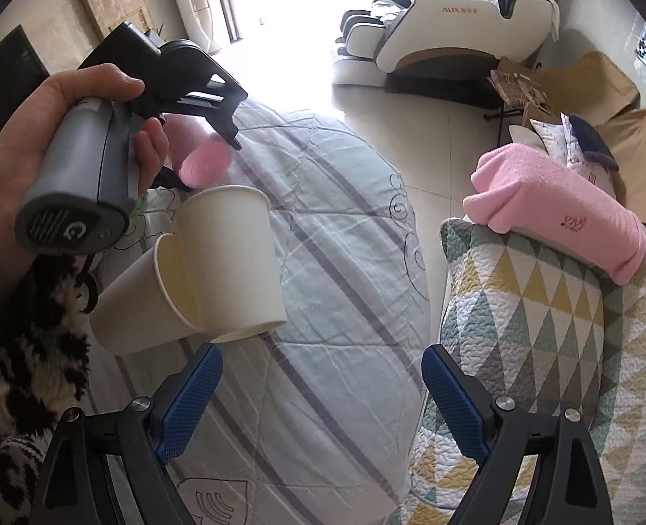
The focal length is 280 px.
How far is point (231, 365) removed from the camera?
0.180 m

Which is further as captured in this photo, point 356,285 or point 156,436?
point 356,285

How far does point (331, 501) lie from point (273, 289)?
15.8cm

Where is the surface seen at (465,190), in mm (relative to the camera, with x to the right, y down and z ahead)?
(650, -334, 1112)

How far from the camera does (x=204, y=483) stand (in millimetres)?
142

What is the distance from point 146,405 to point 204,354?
35 millimetres

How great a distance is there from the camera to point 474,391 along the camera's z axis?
7.7 cm

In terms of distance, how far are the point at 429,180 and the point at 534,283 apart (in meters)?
0.734

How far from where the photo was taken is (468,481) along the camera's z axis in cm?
37.7

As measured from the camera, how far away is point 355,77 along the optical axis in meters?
1.341

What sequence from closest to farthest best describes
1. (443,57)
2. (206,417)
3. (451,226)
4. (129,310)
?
1. (129,310)
2. (206,417)
3. (451,226)
4. (443,57)

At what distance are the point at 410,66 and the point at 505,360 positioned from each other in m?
1.459

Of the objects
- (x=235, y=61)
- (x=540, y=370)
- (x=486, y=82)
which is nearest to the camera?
(x=540, y=370)

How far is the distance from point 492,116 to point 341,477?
6.168ft

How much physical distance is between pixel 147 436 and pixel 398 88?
5.802ft

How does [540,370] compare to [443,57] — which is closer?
[540,370]

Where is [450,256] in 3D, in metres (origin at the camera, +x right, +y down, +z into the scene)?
(0.353, -0.019, 0.709)

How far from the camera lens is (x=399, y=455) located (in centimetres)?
16.0

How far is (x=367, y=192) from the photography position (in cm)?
23.3

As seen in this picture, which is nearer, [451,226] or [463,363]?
[463,363]

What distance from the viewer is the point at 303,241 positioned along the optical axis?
0.216 m

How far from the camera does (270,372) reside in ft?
0.582

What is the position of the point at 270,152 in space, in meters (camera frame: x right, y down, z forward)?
(-0.051, -0.108, 0.253)
